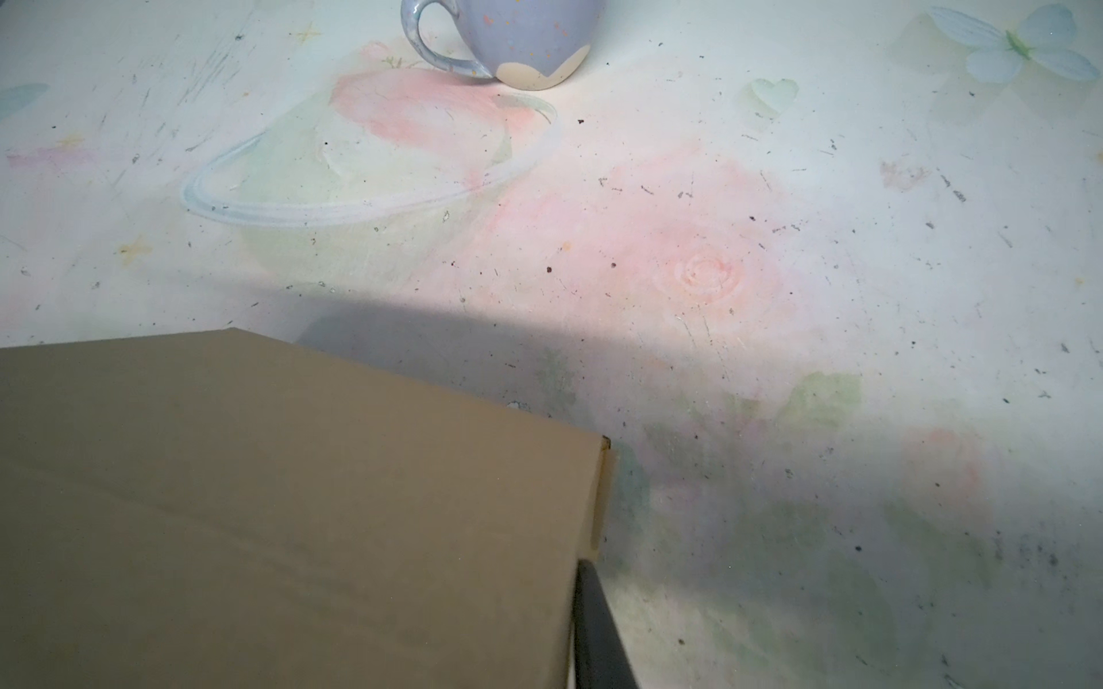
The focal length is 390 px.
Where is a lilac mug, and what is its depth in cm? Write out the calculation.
Location: (526, 39)
Edges: (413, 45), (589, 45)
Size in the image = 589 - 413 = 176 px
Actual size ≈ 11.7 cm
Depth = focal length * actual size / size in the image = 390 * 11.7 / 176 = 25.9 cm
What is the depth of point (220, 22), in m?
0.35
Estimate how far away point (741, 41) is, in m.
0.31
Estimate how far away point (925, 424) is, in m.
0.20
